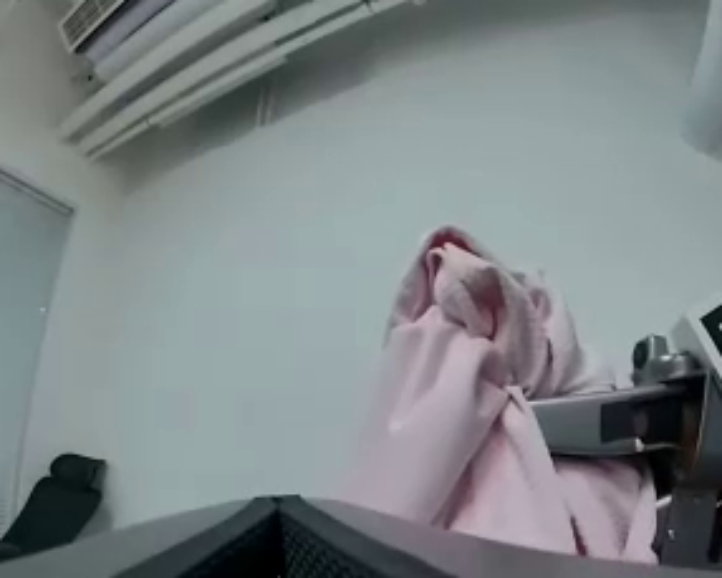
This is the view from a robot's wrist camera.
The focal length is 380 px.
Let me know the depth of point (294, 61).
a. 2.8 feet b. 6.0 feet c. 13.0 feet
b
Let me know the depth of point (326, 79).
a. 5.5 feet b. 3.2 feet
a
Let me know the depth of point (16, 82).
a. 4.7 feet b. 9.0 feet c. 17.6 feet d. 2.4 feet
a
Let me know the depth of point (79, 261).
a. 23.9 feet b. 5.7 feet c. 11.7 feet
b
Let me know the depth of point (440, 160).
a. 4.2 feet b. 11.0 feet c. 6.8 feet
a
